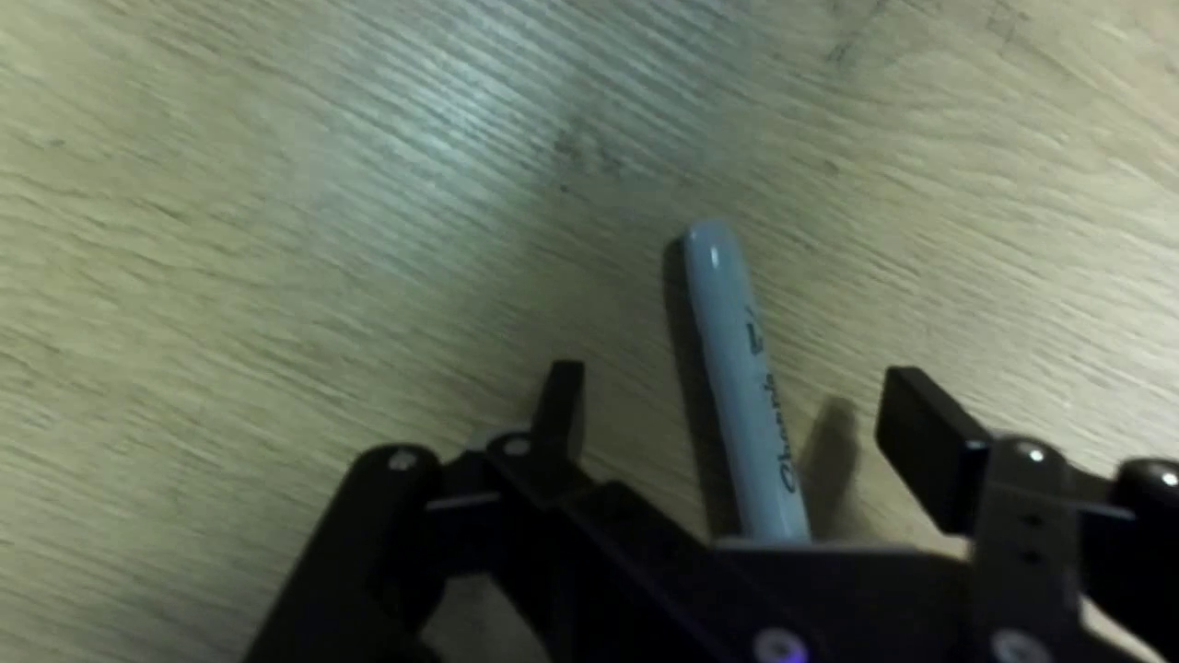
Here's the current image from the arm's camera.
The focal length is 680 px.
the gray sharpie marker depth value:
16.3 cm
